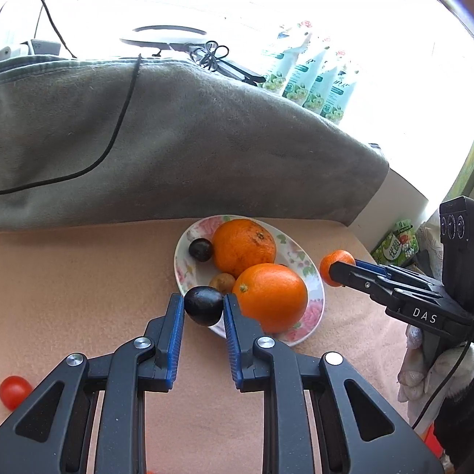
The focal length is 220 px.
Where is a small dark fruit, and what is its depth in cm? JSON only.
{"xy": [203, 302], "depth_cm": 11.7}
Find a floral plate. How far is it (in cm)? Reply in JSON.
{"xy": [193, 274], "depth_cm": 22.5}
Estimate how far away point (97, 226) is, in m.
0.246
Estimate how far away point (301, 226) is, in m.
0.365
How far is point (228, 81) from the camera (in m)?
0.187
